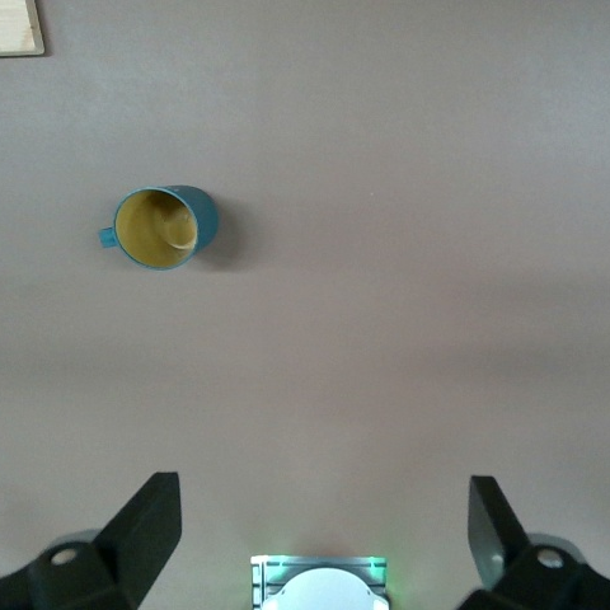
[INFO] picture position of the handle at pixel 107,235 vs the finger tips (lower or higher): higher
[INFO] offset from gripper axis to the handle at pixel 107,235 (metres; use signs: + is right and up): -0.245, 0.093
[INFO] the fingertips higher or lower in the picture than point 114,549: higher
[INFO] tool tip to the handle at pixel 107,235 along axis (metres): 0.347
